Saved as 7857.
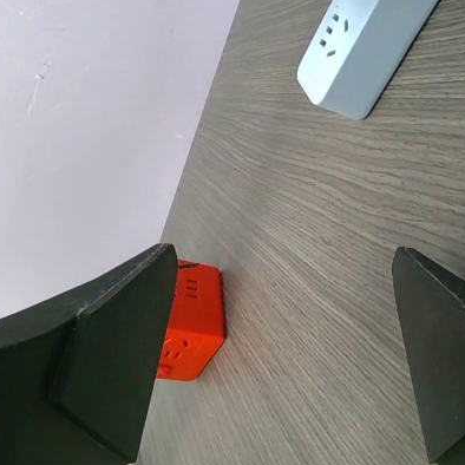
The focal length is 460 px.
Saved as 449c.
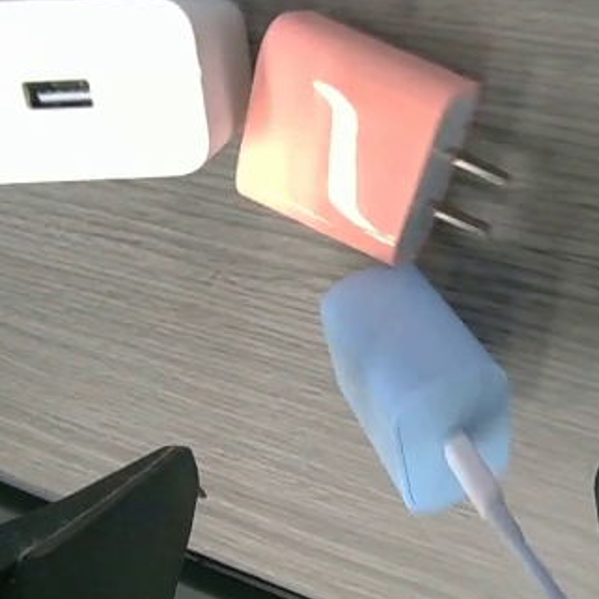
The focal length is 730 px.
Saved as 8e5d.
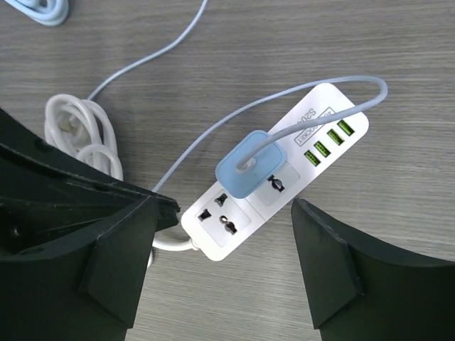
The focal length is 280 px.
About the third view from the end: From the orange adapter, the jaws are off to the right as seen in the photo.
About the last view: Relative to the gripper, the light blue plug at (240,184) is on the right.
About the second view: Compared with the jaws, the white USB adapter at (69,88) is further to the left in the image.
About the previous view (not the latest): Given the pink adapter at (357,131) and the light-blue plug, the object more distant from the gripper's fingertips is the pink adapter.
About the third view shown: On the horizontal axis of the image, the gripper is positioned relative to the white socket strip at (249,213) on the left.
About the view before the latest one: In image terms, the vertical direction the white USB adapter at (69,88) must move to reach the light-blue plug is down.
